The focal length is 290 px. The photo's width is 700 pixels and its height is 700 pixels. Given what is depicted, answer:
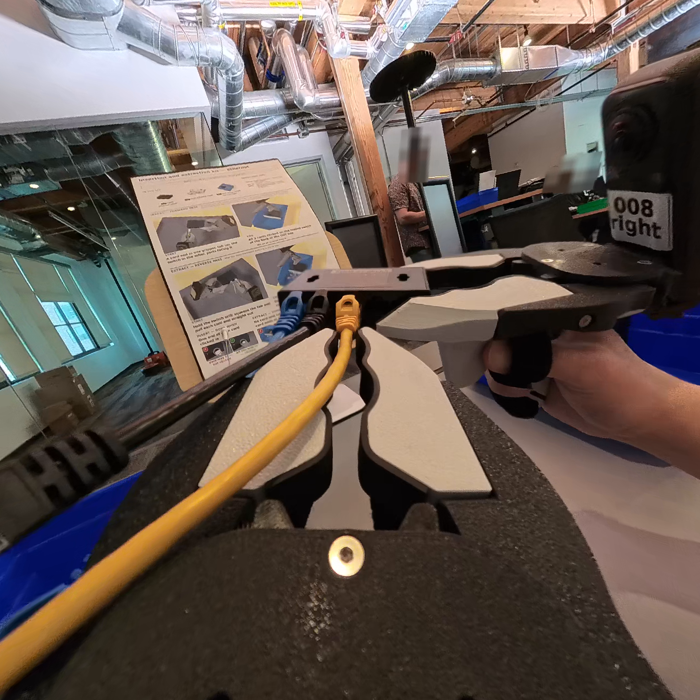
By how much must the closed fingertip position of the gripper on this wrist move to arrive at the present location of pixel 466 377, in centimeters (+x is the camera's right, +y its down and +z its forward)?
(6.7, 2.4, 2.2)

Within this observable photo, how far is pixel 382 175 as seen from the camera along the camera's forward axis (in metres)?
2.980

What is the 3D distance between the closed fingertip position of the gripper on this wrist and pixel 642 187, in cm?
16.0

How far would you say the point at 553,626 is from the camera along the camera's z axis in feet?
0.138

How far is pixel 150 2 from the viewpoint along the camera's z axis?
5.954 ft

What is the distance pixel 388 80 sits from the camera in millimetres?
1726

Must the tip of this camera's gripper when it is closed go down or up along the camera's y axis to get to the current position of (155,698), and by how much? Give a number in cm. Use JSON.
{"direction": "down", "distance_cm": 5.1}

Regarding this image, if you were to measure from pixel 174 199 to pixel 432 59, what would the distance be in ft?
6.363

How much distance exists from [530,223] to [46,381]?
5.774m

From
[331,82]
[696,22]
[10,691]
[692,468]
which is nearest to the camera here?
[10,691]

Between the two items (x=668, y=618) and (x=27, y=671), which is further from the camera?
(x=668, y=618)

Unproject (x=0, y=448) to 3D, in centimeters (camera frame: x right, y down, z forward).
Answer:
(-399.3, 112.7, 335.6)

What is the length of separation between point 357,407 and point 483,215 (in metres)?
2.389

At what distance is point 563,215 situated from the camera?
4.231 ft

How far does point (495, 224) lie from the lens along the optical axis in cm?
117.4

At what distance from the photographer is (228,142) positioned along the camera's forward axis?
9.752 feet

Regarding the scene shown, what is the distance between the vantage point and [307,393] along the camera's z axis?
9.0cm

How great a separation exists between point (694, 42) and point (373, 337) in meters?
7.514

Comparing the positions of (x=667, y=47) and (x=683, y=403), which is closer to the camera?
(x=683, y=403)

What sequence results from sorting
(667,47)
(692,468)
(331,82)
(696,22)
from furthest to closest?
(667,47) → (696,22) → (331,82) → (692,468)

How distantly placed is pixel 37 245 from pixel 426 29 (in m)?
5.909

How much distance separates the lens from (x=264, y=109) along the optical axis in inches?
117.83

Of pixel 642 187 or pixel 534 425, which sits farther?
pixel 534 425

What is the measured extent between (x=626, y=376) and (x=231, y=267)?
506 millimetres

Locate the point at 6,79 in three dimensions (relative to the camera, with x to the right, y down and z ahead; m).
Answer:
(-2.167, -1.707, 1.852)

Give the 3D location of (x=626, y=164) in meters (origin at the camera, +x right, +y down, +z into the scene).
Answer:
(0.136, -0.092, 0.145)

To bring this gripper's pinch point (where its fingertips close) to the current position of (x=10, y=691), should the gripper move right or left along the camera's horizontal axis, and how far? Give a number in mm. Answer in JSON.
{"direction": "left", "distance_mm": 43}
